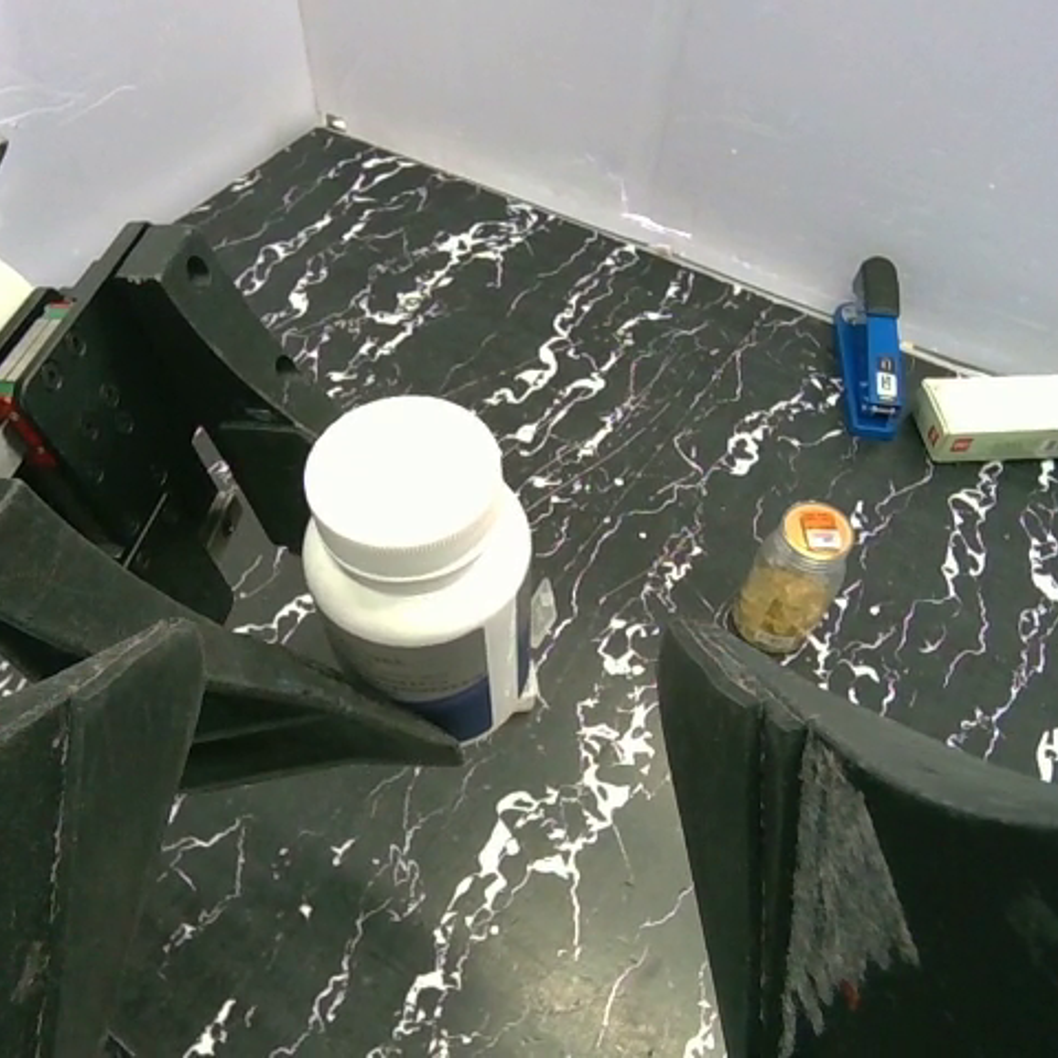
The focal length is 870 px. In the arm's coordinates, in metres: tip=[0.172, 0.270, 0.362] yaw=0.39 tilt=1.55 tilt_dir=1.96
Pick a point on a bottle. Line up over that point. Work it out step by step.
Bottle: pixel (417, 545)
Going straight down, the gripper lands at: (481, 1007)
Error right in the picture ≈ -0.002 m
Error up in the picture ≈ 0.019 m
Picture right, in the arm's axes = (cos(yaw), sin(yaw)) = (cos(0.39), sin(0.39)) = (0.925, 0.380)
Picture up, in the arm's axes = (-sin(yaw), cos(yaw)) = (-0.380, 0.925)
Move = error right × picture right + error up × picture up = -0.002 × (0.925, 0.380) + 0.019 × (-0.380, 0.925) = (-0.009, 0.017) m
Goal = tip + move = (0.172, 0.270) + (-0.009, 0.017) = (0.163, 0.287) m
Distance to move = √((-0.009)² + 0.017²) = 0.019 m
Lined up to begin with (within 0.02 m)? 0.019 < 0.02, so yes
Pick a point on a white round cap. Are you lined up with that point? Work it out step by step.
White round cap: pixel (402, 483)
Going straight down, the gripper lands at: (481, 1007)
Error right in the picture ≈ -0.005 m
Error up in the picture ≈ 0.032 m
Picture right, in the arm's axes = (cos(yaw), sin(yaw)) = (cos(0.39), sin(0.39)) = (0.925, 0.380)
Picture up, in the arm's axes = (-sin(yaw), cos(yaw)) = (-0.380, 0.925)
Move = error right × picture right + error up × picture up = -0.005 × (0.925, 0.380) + 0.032 × (-0.380, 0.925) = (-0.017, 0.028) m
Goal = tip + move = (0.172, 0.270) + (-0.017, 0.028) = (0.155, 0.298) m
Distance to move = √((-0.017)² + 0.028²) = 0.033 m
Lined up (within 0.02 m)? 0.033 ≥ 0.02, so no
